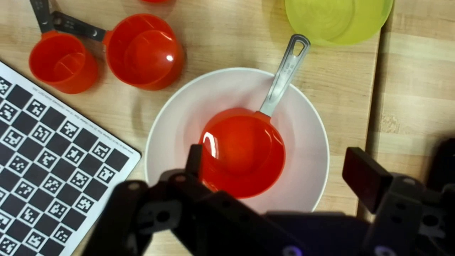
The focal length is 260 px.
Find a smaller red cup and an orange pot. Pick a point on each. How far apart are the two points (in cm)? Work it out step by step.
Smaller red cup: pixel (64, 64), depth ~ 28.5 cm
Orange pot: pixel (245, 153), depth ~ 29.2 cm
Gap across the image ~ 22.1 cm
Depth gap = 29.2 - 28.5 = 0.7 cm
Total distance = sqrt(gap across the image**2 + depth gap**2) = sqrt(22.1**2 + 0.7**2) = 22.1 cm
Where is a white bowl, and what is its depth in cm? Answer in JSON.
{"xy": [307, 142], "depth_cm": 26.9}
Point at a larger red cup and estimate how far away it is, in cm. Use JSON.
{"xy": [144, 53], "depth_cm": 29.6}
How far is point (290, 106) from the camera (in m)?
0.266
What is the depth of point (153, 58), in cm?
29.7
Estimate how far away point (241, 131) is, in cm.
28.7
